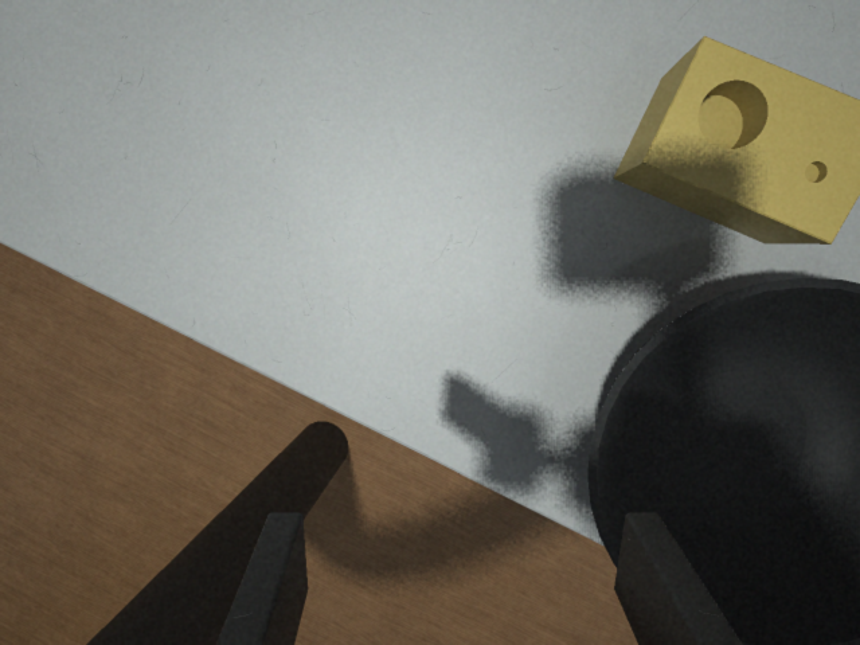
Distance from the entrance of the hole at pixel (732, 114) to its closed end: 17 mm
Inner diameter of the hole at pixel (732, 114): 21 mm
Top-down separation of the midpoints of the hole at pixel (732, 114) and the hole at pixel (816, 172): 31 mm
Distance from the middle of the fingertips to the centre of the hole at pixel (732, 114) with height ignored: 130 mm
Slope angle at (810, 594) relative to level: 63°
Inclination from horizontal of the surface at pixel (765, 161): 0°
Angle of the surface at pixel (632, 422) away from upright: 47°
